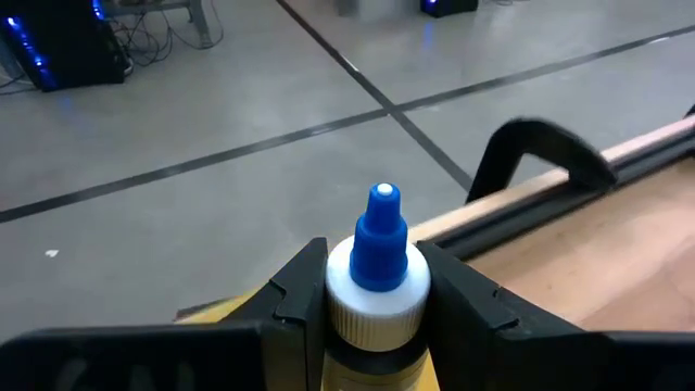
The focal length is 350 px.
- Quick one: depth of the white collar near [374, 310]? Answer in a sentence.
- Relative to the camera, the white collar near [374, 310] sits at a depth of 8.0 centimeters.
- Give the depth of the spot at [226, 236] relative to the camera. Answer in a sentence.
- Looking through the camera, the spot at [226, 236] is about 129.4 centimeters away.
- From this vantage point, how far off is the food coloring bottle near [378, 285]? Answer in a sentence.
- Relative to the camera, the food coloring bottle near [378, 285] sits at a depth of 8.3 centimeters.
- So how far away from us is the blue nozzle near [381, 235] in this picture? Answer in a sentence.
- Measured from the camera, the blue nozzle near [381, 235] is 7.9 centimeters away.
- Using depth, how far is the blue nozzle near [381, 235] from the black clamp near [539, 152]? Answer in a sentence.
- Between the blue nozzle near [381, 235] and the black clamp near [539, 152], the distance is 25.5 centimeters.
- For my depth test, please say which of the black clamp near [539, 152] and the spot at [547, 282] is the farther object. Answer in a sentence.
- Out of the black clamp near [539, 152] and the spot at [547, 282], the one further from the camera is the black clamp near [539, 152].
